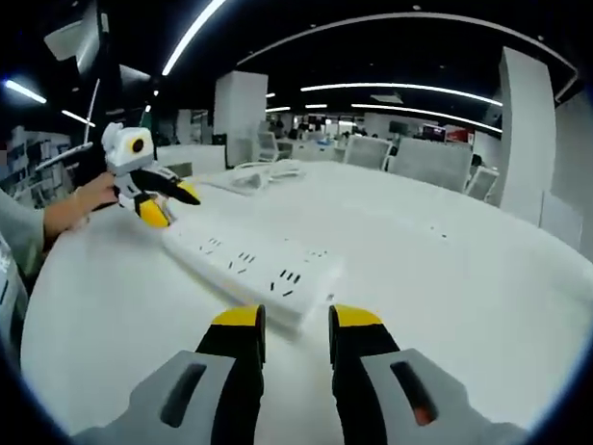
depth check: the spot at (262, 155) vs the spot at (166, 125), which is farther
The spot at (166, 125).
Depth estimate for the spot at (130, 291), please. Answer in meters.
0.142 metres.
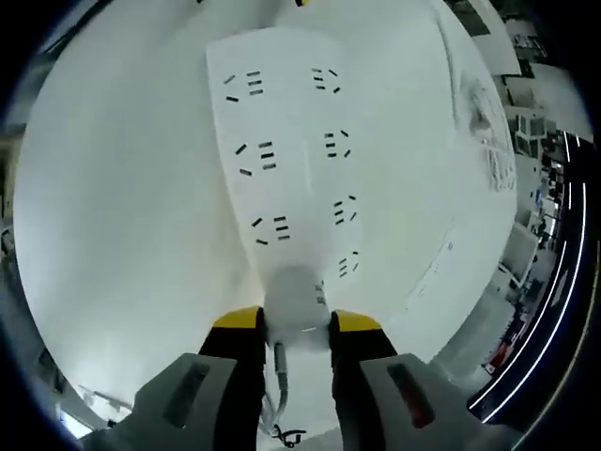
depth check: the spot at (335, 274) vs the spot at (358, 302), which is farther
The spot at (358, 302).
Depth estimate for the spot at (363, 227), please. Answer in meters.
0.176 metres.
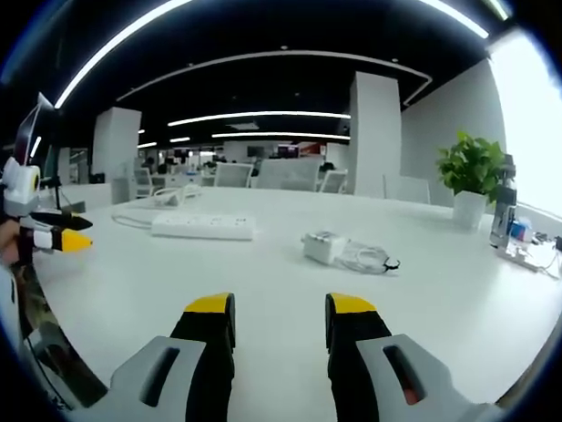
depth check: the spot at (159, 300) vs the spot at (378, 173), which is farther
The spot at (378, 173).
Depth estimate for the spot at (407, 331), please. Answer in meters.
0.116 metres.
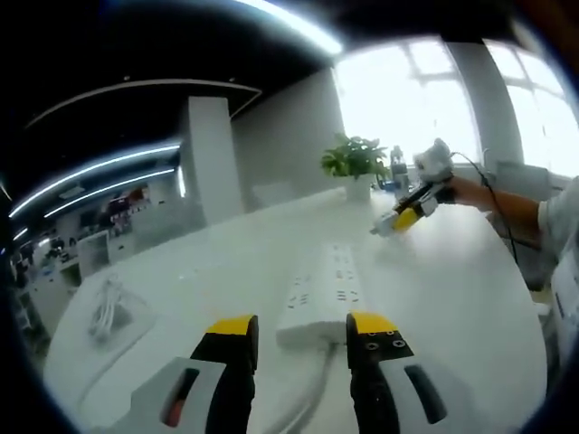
depth check: the spot at (189, 270) vs the spot at (320, 225), which is farther
The spot at (320, 225).
Depth estimate for the spot at (356, 193), please. Answer in meters.
0.902 metres.
